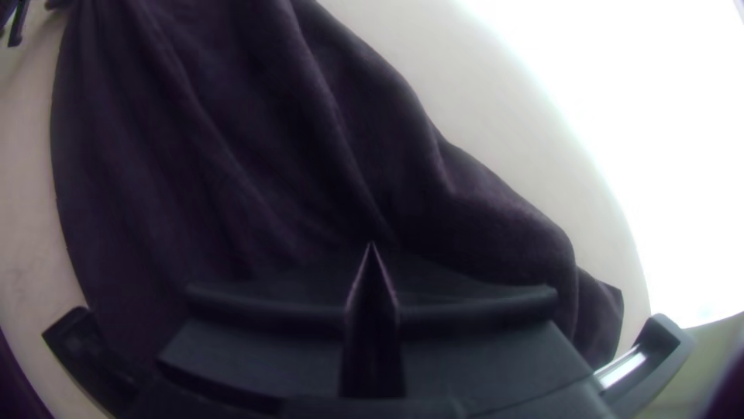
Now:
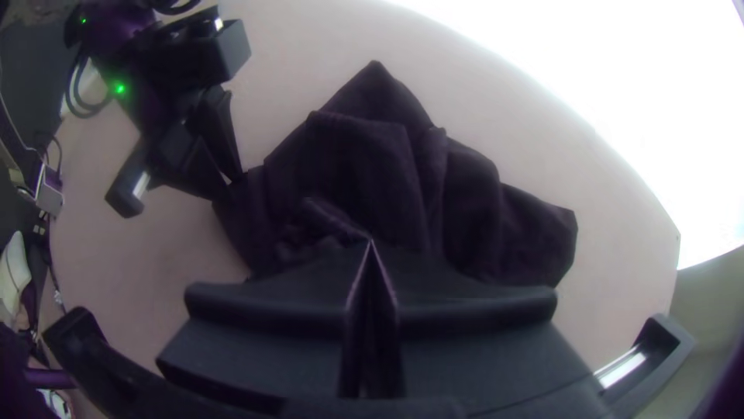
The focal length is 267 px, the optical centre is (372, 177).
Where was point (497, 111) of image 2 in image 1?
[557, 128]
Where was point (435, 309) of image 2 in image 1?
on the gripper
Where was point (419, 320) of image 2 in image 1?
on the gripper
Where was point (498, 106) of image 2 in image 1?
[558, 122]
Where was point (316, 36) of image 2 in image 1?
out of view
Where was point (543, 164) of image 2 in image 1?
[593, 222]
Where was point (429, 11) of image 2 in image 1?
out of view
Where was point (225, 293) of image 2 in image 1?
on the gripper
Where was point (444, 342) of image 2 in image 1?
on the gripper
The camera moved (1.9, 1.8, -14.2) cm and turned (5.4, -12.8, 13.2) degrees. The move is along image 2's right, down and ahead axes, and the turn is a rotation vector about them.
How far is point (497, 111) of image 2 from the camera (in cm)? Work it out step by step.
In image 1: (557, 128)
Lens distortion: too large to triangulate
Estimated depth ≈ 27.7 cm
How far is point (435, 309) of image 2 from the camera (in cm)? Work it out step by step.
In image 1: it moves with the camera, so can't triangulate
Estimated depth ≈ 4.0 cm
